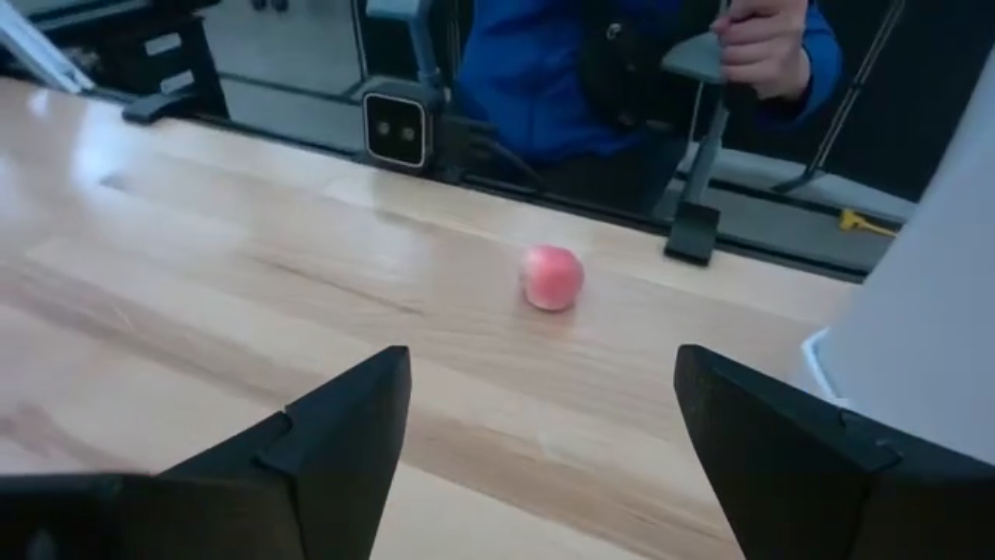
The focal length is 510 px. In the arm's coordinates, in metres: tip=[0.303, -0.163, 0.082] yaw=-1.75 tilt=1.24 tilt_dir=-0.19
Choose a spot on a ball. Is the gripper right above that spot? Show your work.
Ball: at (552, 279)
Going straight down, the gripper lands at: (528, 547)
Offset right in the image ≈ 0.015 m
Offset up in the image ≈ 0.110 m
Image right, in the arm's axes = (cos(yaw), sin(yaw)) = (cos(-1.75), sin(-1.75)) = (-0.178, -0.984)
Image up, in the arm's axes = (-sin(yaw), cos(yaw)) = (0.984, -0.178)
Move = offset right × image right + offset up × image up = 0.015 × (-0.178, -0.984) + 0.110 × (0.984, -0.178) = (0.106, -0.034) m
Target = tip + move = (0.303, -0.163) + (0.106, -0.034) = (0.409, -0.197) m
Length of the move = √(0.106² + (-0.034)²) = 0.111 m
Lined up (within 0.02 m)? 0.111 ≥ 0.02, so no
